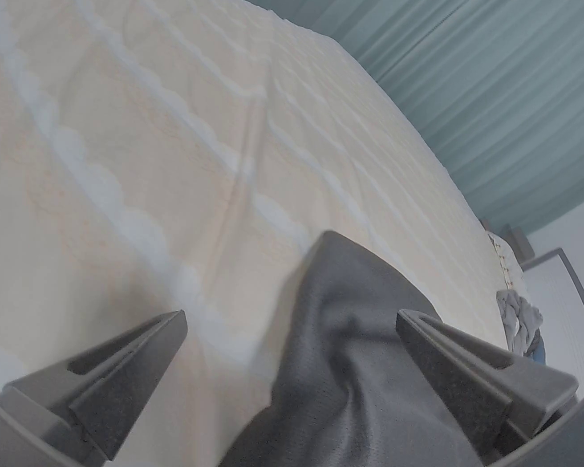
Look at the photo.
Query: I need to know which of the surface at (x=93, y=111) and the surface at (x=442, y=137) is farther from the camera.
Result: surface at (x=442, y=137)
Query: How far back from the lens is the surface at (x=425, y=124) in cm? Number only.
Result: 122.4
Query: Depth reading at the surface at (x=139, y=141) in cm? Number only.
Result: 10.0
